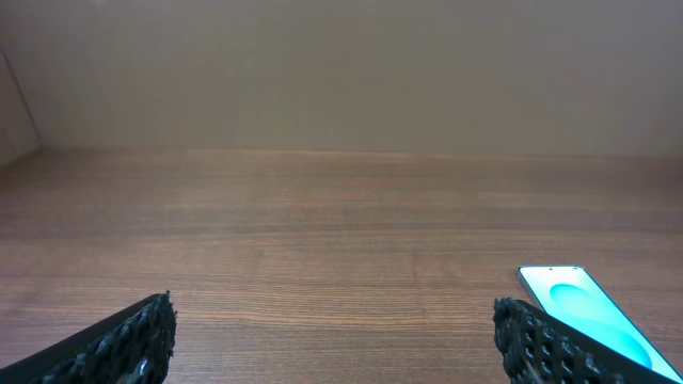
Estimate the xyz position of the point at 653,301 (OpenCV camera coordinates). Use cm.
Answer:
(30.1, 10.5, 33.1)

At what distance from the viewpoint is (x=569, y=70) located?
0.562m

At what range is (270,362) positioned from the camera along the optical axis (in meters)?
0.270

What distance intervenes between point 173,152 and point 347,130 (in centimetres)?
31.5

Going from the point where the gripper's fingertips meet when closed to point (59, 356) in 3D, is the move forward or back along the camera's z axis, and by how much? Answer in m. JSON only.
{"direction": "back", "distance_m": 0.034}

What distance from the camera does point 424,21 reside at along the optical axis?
1.731 feet

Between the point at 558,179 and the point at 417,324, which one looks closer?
the point at 417,324

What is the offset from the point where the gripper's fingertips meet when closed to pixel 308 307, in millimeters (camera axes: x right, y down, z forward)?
(-30, 72, 223)

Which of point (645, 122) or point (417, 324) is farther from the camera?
point (645, 122)

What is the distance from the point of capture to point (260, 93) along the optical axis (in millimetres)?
585

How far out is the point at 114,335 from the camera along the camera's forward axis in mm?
72

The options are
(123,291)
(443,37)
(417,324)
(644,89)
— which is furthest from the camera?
(644,89)

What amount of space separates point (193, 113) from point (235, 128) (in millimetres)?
75

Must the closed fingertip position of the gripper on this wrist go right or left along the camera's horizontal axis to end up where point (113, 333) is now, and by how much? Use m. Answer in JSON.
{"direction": "left", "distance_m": 0.047}

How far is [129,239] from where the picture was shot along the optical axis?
40.1cm

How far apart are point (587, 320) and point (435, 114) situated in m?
0.394

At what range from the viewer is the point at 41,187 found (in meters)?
0.503

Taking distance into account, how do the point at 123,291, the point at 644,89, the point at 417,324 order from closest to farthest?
the point at 417,324
the point at 123,291
the point at 644,89

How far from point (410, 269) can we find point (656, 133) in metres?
0.586

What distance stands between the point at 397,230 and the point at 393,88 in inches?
10.68

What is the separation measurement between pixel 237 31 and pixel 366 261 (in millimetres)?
412

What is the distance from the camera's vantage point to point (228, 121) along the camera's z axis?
2.001 feet

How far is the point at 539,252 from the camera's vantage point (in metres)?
0.392

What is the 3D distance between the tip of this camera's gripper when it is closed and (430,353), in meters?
0.220

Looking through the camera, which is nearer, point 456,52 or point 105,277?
point 105,277

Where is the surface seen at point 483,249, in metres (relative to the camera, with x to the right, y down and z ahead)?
(0.163, 0.064, 0.396)

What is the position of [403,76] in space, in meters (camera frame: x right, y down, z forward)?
(0.102, -0.193, 0.569)
